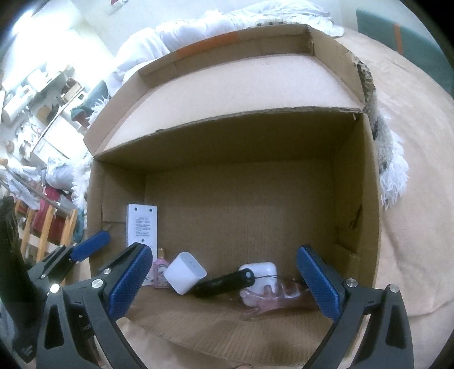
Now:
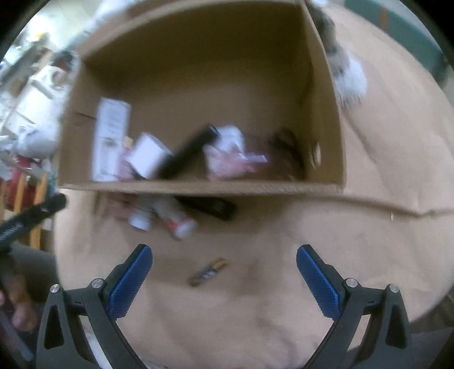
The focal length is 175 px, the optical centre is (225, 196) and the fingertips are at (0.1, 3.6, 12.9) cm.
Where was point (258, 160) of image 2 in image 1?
[289, 299]
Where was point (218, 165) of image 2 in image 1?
[251, 304]
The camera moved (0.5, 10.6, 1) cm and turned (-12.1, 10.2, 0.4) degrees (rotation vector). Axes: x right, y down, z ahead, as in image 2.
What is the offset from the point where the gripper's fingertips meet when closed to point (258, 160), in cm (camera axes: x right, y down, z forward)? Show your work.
Match in image 1: (289, 299)
Lens distortion: too large to triangulate
Depth by eye ≈ 16.7 cm
Right of the camera = (x - centre x) * depth / focal length = (258 - 225) * 16.7 / 175 = 3.1 cm
Down from the camera = (y - centre y) * depth / focal length = (160 - 196) * 16.7 / 175 = -3.4 cm
From the fingertips = (right, down, depth) - fingertips = (3.1, -3.4, 16.7) - (0.1, 3.6, 12.9) = (3.0, -7.0, 3.8) cm
Between the fingers? no
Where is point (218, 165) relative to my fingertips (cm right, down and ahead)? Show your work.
Match in image 1: (251, 304)
Lens distortion: too large to triangulate
Depth by eye ≈ 17.2 cm
Right of the camera = (x - centre x) * depth / focal length = (218 - 225) * 17.2 / 175 = -0.7 cm
Down from the camera = (y - centre y) * depth / focal length = (165 - 196) * 17.2 / 175 = -3.0 cm
From the fingertips = (right, down, depth) - fingertips = (-0.7, -3.0, 17.2) - (0.1, 3.6, 12.9) = (-0.8, -6.6, 4.3) cm
Between the fingers? no
